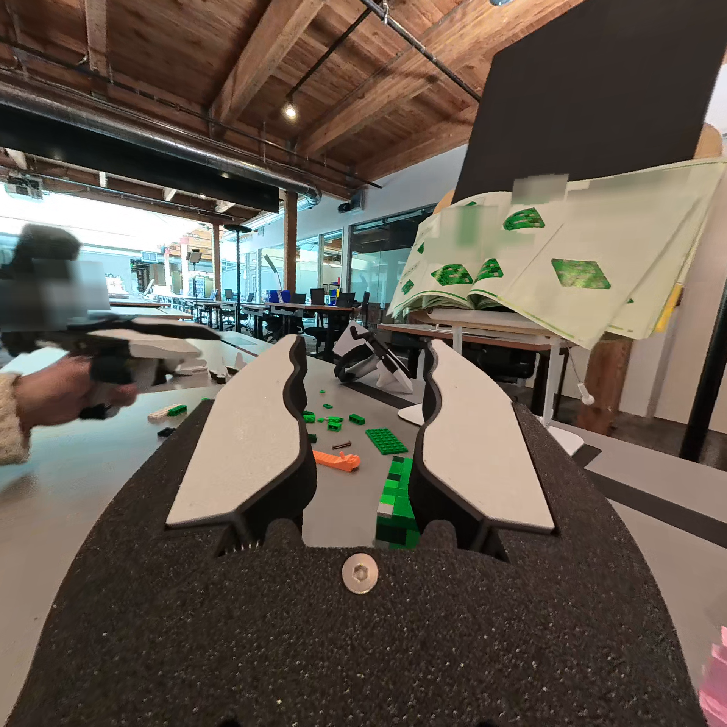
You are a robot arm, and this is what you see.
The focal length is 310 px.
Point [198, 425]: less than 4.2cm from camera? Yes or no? no
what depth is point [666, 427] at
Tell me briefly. Around 263.6cm.
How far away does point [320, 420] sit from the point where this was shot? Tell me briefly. It's roughly 43.5cm from the lens.
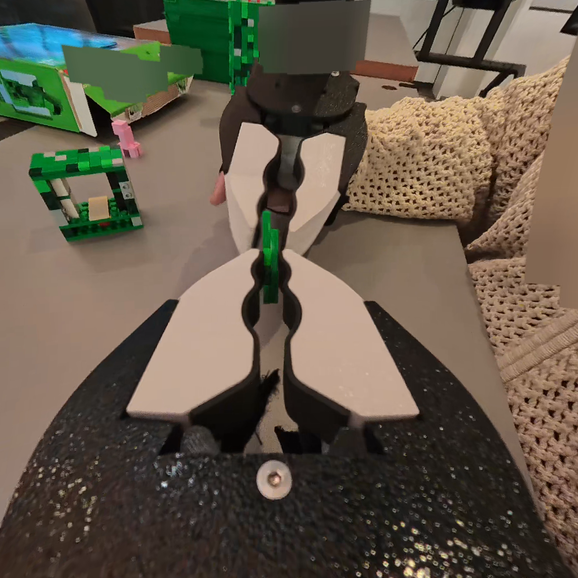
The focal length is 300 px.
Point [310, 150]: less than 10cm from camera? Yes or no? no
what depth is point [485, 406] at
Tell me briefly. Around 19.6cm.
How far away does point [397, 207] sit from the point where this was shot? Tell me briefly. It's roughly 31.1cm from the lens.
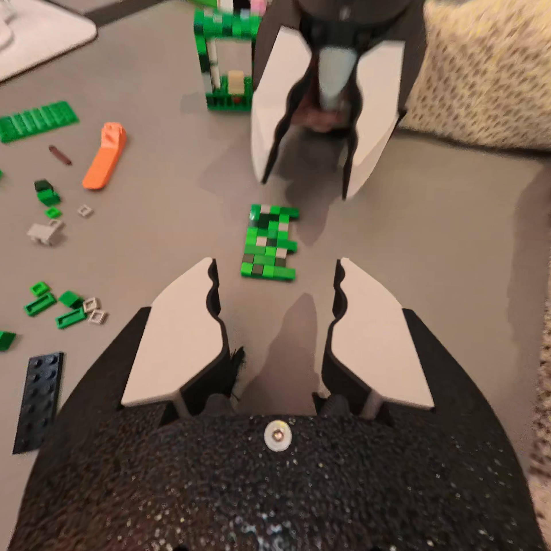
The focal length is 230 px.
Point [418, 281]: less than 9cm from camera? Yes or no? no
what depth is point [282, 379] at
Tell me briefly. Around 14.5cm.
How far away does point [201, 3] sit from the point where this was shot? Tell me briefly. It's roughly 35.0cm from the lens.
